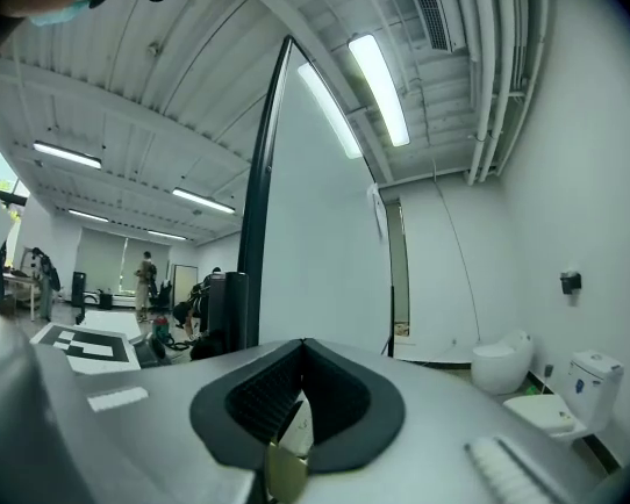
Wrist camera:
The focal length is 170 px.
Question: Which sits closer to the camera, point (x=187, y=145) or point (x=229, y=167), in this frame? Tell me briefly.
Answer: Going with point (x=187, y=145).

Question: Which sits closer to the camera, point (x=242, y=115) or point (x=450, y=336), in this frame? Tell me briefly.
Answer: Going with point (x=242, y=115).

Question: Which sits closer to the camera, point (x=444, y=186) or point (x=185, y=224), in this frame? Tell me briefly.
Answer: Going with point (x=444, y=186).

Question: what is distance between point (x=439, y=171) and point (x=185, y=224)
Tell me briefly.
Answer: Approximately 574 cm.

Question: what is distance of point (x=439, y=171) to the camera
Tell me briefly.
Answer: 200 cm.

